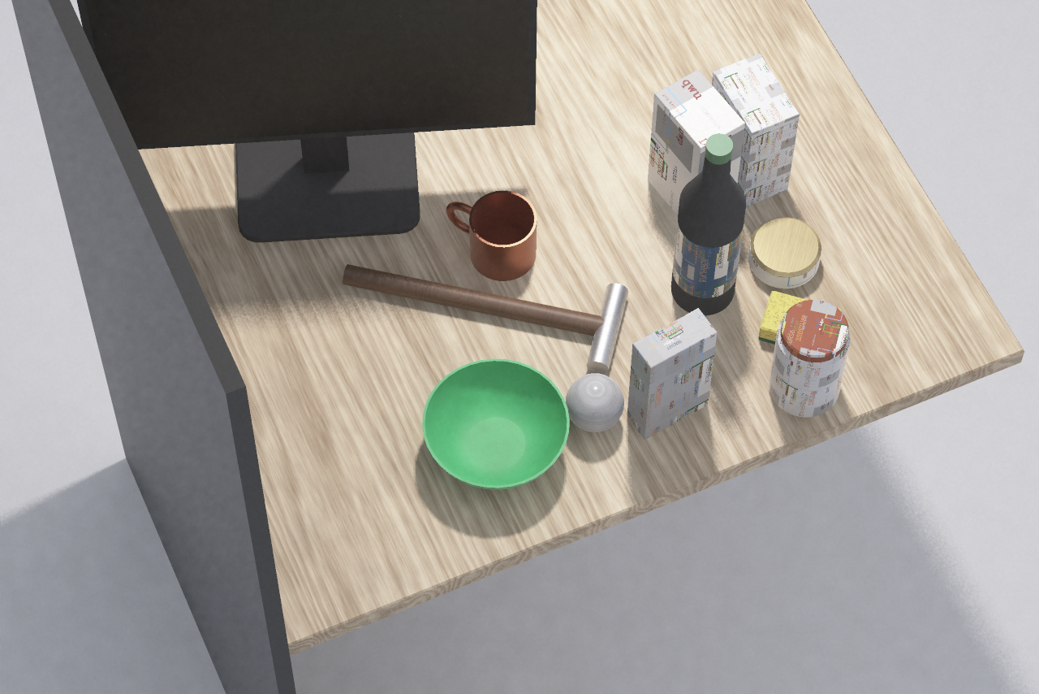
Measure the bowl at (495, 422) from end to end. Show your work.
True span: about 15.9 cm
Endpoints: (447, 471), (544, 374)
Apparent span = sqrt((544 - 447)^2 + (471 - 374)^2) = 137 px
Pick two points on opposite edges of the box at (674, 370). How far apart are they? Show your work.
True span: about 11.7 cm
Endpoints: (628, 397), (714, 349)
Apparent span = sqrt((714 - 628)^2 + (397 - 349)^2) = 98 px
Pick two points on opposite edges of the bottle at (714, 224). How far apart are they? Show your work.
True span: about 7.6 cm
Endpoints: (677, 219), (743, 228)
Apparent span = sqrt((743 - 677)^2 + (228 - 219)^2) = 67 px
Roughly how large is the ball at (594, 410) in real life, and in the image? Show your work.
True span: about 6.7 cm
Endpoints: (594, 373), (594, 431)
Apparent span = 431 - 373 = 58 px
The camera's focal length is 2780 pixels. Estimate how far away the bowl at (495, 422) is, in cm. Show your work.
Depth = focal length * true span / apparent span = 2780 * 15.9 / 137 = 322.6 cm
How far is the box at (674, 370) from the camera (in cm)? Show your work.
Depth = focal length * true span / apparent span = 2780 * 11.7 / 98 = 331.9 cm
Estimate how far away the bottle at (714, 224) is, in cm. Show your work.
Depth = focal length * true span / apparent span = 2780 * 7.6 / 67 = 315.3 cm
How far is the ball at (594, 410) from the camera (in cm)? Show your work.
Depth = focal length * true span / apparent span = 2780 * 6.7 / 58 = 321.1 cm
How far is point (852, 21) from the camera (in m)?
4.530
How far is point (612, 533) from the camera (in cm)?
405.6
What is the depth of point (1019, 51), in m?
4.501
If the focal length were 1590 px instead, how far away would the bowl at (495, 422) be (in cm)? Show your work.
Depth = focal length * true span / apparent span = 1590 * 15.9 / 137 = 184.5 cm
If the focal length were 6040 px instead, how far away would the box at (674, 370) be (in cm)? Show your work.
Depth = focal length * true span / apparent span = 6040 * 11.7 / 98 = 721.1 cm
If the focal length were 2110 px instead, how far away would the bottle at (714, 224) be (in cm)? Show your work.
Depth = focal length * true span / apparent span = 2110 * 7.6 / 67 = 239.3 cm
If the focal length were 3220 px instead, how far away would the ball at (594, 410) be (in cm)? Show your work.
Depth = focal length * true span / apparent span = 3220 * 6.7 / 58 = 372.0 cm
